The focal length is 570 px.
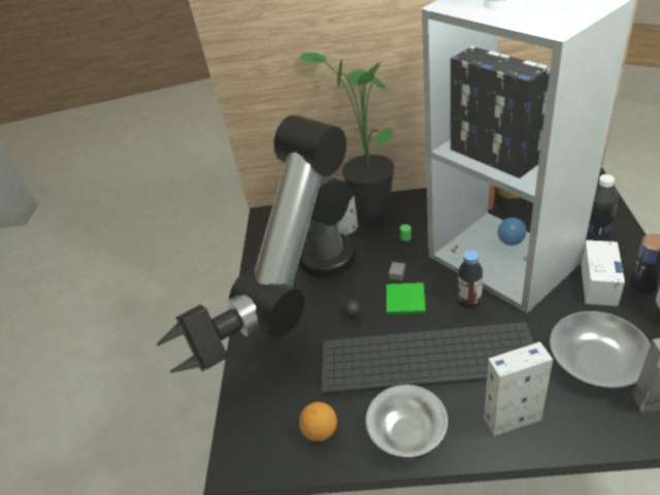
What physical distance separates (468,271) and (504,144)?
277 mm

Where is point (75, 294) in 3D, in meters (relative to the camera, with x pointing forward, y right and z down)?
(2.576, -1.132, 0.209)

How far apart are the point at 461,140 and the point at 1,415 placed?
195.0 cm

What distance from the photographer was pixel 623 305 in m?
1.21

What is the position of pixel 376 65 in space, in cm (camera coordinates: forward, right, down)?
(133.6, 10.9, -42.4)

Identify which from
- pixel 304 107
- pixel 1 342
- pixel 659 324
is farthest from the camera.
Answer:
pixel 1 342

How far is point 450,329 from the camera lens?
3.977 ft

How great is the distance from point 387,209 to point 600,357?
0.66m

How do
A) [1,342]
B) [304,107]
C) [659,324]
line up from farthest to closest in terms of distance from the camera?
[1,342], [304,107], [659,324]

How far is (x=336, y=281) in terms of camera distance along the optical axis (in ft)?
4.55

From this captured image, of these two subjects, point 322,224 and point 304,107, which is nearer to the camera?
point 322,224

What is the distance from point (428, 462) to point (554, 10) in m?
0.80

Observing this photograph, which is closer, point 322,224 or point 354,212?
point 322,224

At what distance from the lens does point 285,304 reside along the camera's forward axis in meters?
1.16

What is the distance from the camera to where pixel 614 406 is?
1044mm

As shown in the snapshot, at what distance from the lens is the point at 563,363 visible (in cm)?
110.4

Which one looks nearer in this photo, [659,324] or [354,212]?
[659,324]

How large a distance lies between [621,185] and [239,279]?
2.13 meters

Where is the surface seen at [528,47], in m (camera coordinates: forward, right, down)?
(1.381, 0.479, -0.482)

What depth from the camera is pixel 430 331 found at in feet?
3.99

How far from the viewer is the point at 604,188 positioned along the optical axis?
4.268 feet

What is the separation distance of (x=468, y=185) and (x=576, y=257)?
0.29 m

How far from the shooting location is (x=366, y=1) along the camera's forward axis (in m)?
1.31
